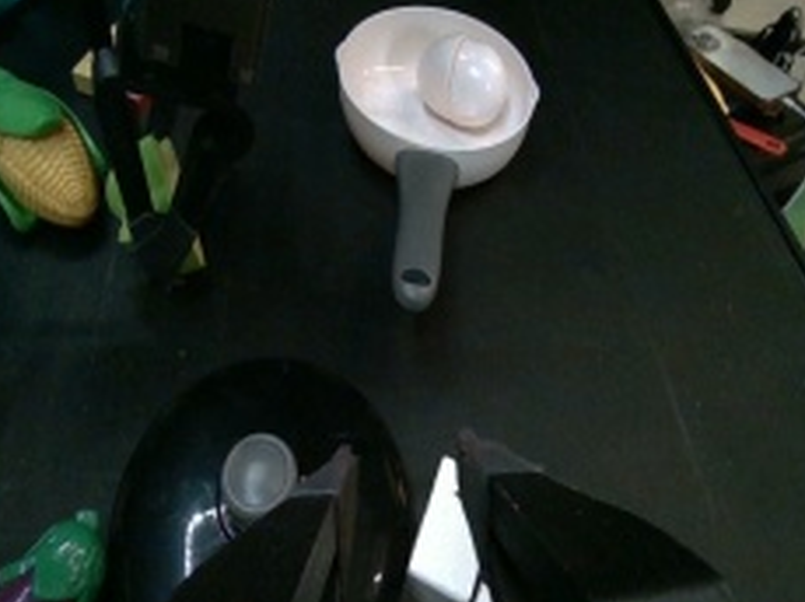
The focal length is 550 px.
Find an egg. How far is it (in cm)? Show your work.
Position in the image: (435, 85)
Edges: (421, 84), (505, 84)
Apparent size = 505 - 421 = 84 px
True size ≈ 5.0 cm
Distance = focal length * true size / apparent size = 550 * 5.0 / 84 = 32.7 cm
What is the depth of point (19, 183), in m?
0.267
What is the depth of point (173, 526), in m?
0.205
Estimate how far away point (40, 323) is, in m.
0.264
